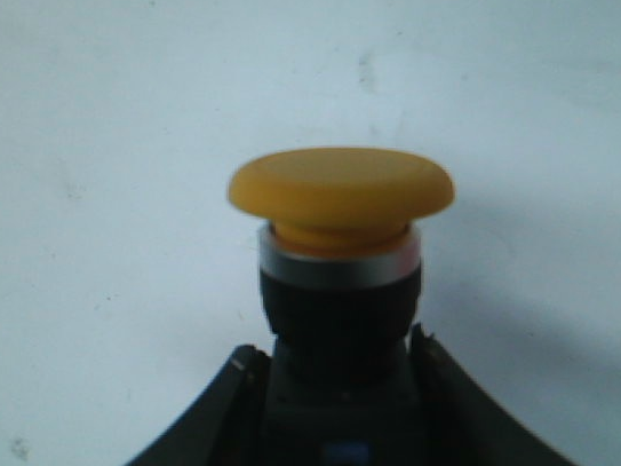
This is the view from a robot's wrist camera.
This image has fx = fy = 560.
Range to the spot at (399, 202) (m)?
It's roughly 0.190 metres from the lens.

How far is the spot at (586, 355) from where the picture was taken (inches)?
Its depth is about 8.5 inches.

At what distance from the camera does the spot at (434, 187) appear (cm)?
20.8 centimetres.

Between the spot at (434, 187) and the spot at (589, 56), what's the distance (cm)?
I'd say 7.6 centimetres.

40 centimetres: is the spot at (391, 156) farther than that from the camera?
no

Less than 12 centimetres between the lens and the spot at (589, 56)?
no

